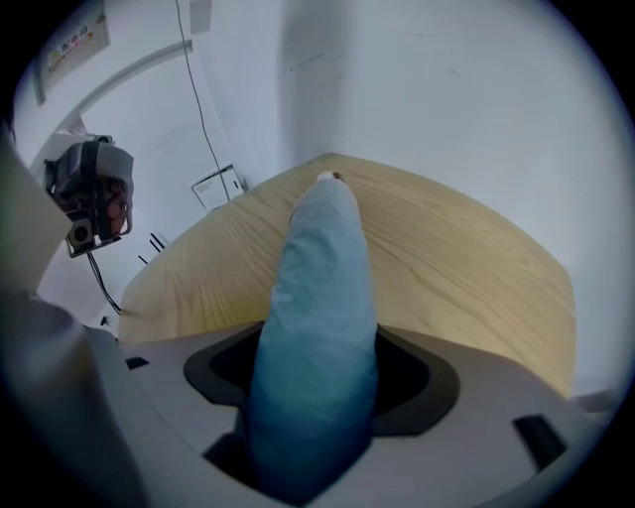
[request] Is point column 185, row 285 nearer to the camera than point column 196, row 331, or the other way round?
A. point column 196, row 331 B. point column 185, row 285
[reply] A.
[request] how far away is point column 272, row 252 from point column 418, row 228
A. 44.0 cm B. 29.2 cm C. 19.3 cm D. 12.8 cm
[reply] C.
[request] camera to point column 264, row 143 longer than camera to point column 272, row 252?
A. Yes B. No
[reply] A.
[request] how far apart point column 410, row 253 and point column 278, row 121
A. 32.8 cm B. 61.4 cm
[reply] B.
